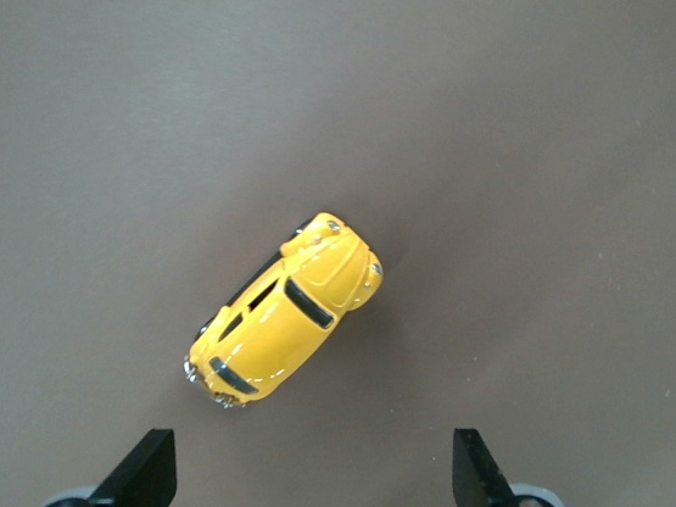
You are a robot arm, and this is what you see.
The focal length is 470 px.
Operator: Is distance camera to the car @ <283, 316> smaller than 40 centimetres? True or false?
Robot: True.
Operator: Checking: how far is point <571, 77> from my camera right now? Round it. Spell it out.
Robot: Twenty-four centimetres.
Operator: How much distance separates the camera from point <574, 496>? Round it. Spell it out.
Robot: Thirty centimetres.
